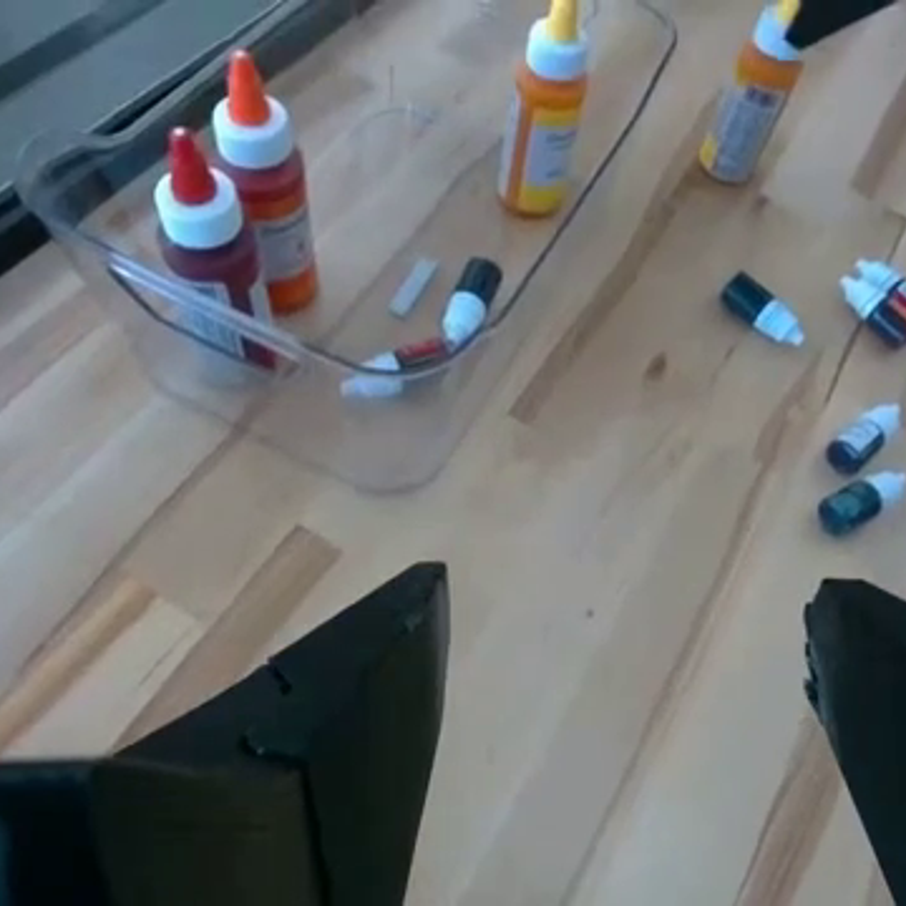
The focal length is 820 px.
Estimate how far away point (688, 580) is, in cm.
35.6
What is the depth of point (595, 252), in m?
0.438
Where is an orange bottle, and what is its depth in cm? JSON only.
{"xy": [547, 101], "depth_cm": 37.8}
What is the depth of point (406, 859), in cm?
8.8
